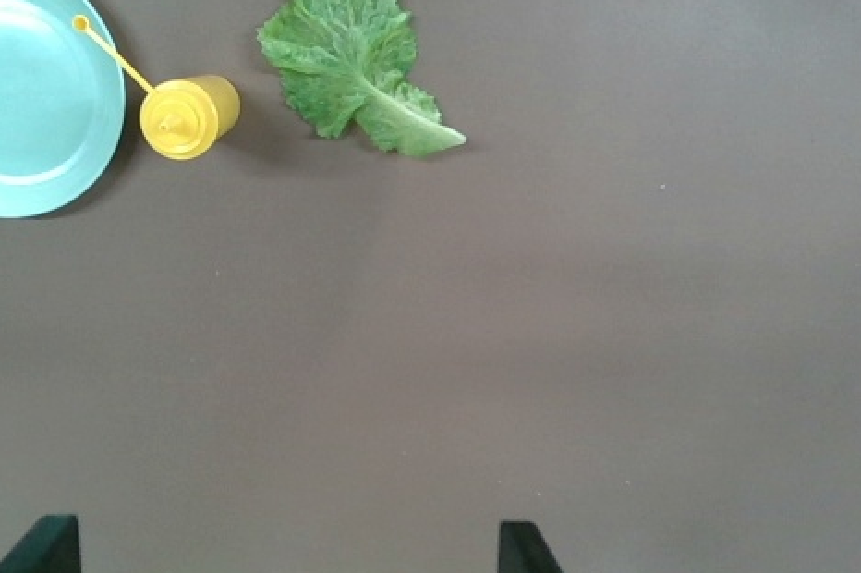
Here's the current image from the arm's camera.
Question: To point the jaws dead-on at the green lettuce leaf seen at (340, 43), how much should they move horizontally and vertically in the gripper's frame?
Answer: 1.3 cm to the right, 19.1 cm up

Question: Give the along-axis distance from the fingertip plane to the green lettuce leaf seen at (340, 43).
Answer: 40.0 cm

